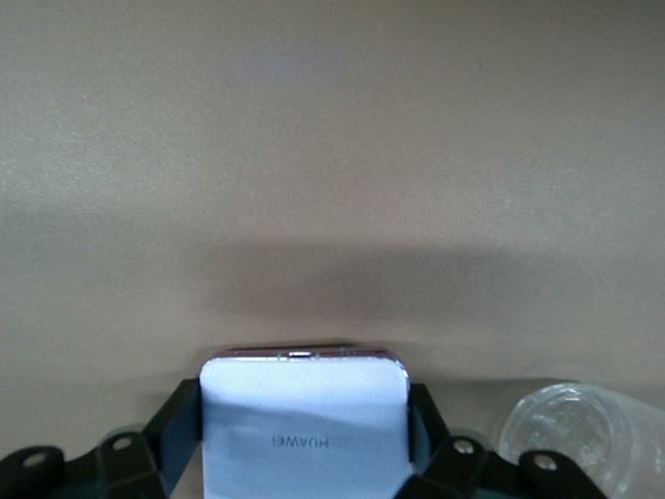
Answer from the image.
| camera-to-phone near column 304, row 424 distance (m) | 0.138 |
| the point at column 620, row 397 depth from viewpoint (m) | 0.180 |
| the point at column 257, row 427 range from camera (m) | 0.139 |
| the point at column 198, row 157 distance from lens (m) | 0.151 |
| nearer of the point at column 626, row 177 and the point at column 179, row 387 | point at column 179, row 387 |
